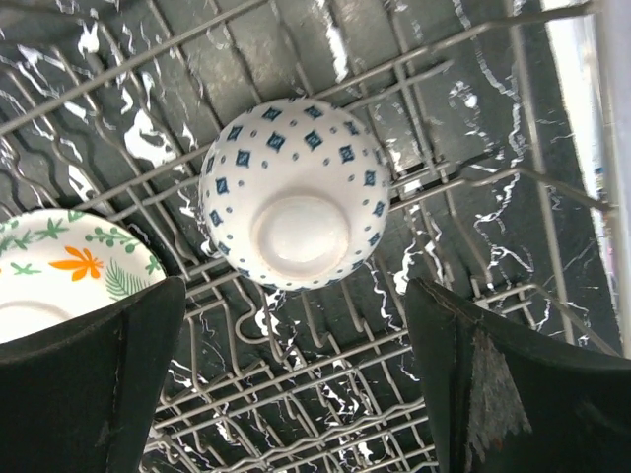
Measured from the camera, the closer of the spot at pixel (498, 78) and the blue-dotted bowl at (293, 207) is the blue-dotted bowl at (293, 207).
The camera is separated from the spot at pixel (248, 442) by 35.0 cm.
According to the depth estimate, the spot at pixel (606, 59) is 22.8 cm from the camera.
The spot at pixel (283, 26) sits 21.0 cm from the camera.
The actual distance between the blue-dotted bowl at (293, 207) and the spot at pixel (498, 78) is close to 15.0 cm.
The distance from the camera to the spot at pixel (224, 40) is 21.1 cm.
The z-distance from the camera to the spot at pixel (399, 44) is 21.7 cm.
